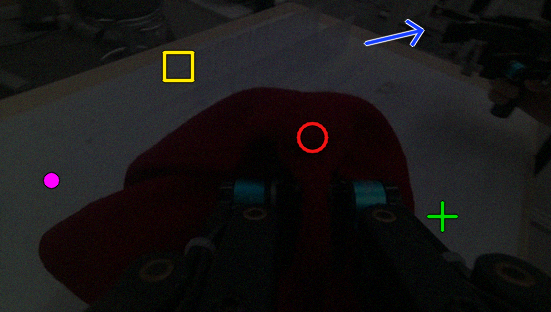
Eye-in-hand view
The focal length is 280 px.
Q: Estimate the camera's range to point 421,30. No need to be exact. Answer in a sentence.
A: I'd estimate 2462 mm.
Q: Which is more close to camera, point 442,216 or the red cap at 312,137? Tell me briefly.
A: Looks like the red cap at 312,137.
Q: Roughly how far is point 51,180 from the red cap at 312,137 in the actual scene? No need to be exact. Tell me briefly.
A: Straight line: 290 mm.
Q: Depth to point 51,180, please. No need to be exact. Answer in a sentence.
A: Point 51,180 sits about 266 mm away.
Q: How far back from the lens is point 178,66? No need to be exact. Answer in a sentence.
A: The camera is 427 mm from point 178,66.
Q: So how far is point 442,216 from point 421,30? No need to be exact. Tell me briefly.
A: Around 2701 mm.
